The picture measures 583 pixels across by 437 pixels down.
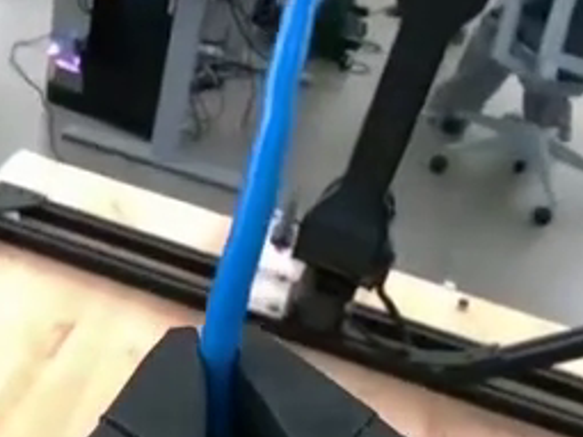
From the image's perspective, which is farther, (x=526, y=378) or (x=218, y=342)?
(x=526, y=378)

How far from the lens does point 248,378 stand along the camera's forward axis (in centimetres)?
8.6

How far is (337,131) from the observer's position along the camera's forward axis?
9.662ft

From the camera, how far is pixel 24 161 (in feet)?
2.909

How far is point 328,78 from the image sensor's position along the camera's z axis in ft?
10.890

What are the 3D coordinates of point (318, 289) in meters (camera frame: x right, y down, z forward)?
(0.023, 0.070, 0.754)

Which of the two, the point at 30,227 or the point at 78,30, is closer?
the point at 30,227

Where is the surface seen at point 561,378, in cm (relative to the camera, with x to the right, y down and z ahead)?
(26.4, 16.2, 81.3)

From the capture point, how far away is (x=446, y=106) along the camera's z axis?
3096mm

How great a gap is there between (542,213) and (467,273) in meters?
0.550

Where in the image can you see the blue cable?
(257, 220)

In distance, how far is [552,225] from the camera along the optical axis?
2758 millimetres

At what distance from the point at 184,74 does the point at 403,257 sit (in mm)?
876

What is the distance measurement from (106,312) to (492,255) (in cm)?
195.2

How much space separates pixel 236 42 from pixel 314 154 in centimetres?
71.1

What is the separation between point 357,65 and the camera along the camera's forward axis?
3.552 metres

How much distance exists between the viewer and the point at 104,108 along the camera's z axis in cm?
256.3

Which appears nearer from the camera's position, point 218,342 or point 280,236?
point 218,342
